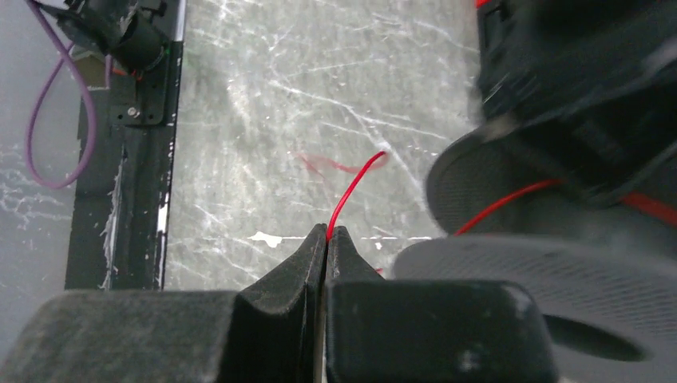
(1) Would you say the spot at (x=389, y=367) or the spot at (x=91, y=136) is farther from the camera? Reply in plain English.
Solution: Between the spot at (x=389, y=367) and the spot at (x=91, y=136), the one lying at greater depth is the spot at (x=91, y=136).
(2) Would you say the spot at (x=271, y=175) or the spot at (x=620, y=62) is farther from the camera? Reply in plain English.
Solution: Between the spot at (x=271, y=175) and the spot at (x=620, y=62), the one lying at greater depth is the spot at (x=271, y=175).
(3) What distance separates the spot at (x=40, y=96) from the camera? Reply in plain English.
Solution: The camera sees the spot at (x=40, y=96) at a depth of 44.6 centimetres.
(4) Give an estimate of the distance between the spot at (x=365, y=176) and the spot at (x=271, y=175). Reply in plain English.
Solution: The real-world distance between the spot at (x=365, y=176) and the spot at (x=271, y=175) is approximately 11.5 centimetres.
